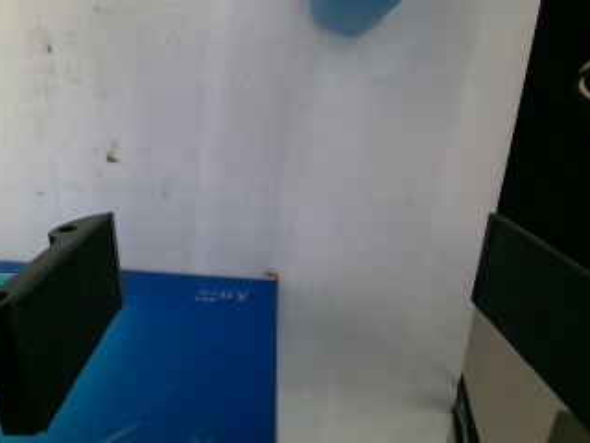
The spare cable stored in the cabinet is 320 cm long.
1. Report the point-to-point distance between the spot at (x=185, y=351) and the point at (x=585, y=239). Measure in inches. Tell me briefly.
Close to 14.2in.
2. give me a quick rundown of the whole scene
Two dark gripper fingers are open over a white, slightly marked surface. A flat blue item with small pale print lies at lower left, and part of a blue object shows at the top edge. The right side is dark beyond the edge of the white surface.
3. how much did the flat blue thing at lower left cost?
Can't tell its price from a photo.
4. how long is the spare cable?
320 cm
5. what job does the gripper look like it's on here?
Unclear, maybe approaching a tabletop object
6. Depth estimate for the spot at (x=185, y=351), please. Measure in inches. Tell me briefly.
7.7in or so.
